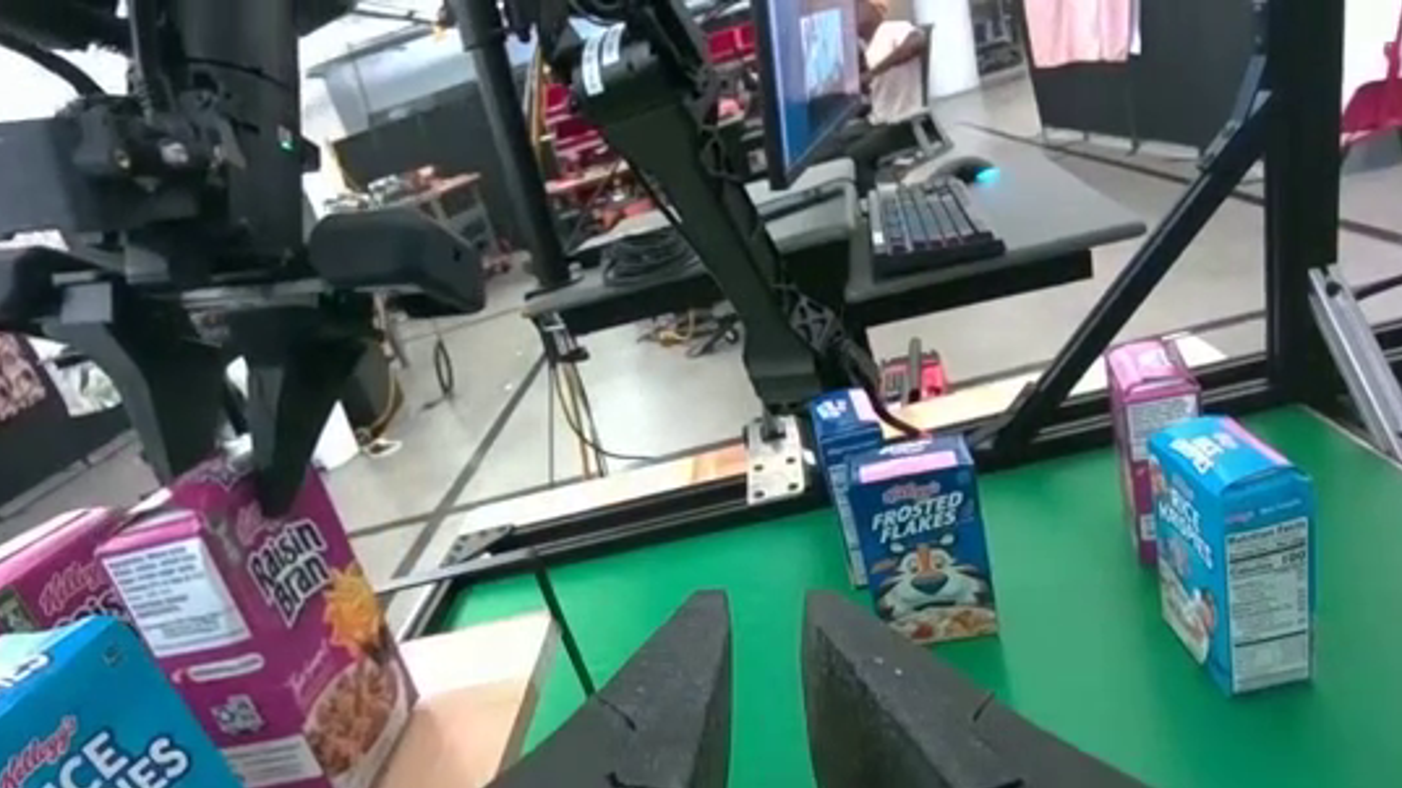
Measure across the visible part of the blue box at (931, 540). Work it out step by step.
True size ≈ 7.0 cm
Opposite edges: (862, 551), (984, 532)
Size in pixels = sqrt((984 - 862)^2 + (551 - 532)^2) = 123 px
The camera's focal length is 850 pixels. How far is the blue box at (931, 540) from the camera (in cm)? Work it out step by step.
Depth = focal length * true size / size in pixels = 850 * 7.0 / 123 = 48.4 cm
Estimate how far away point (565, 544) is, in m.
0.77
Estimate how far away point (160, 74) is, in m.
0.28
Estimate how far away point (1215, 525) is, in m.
0.38
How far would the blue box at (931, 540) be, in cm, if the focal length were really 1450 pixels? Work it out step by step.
Depth = focal length * true size / size in pixels = 1450 * 7.0 / 123 = 82.5 cm
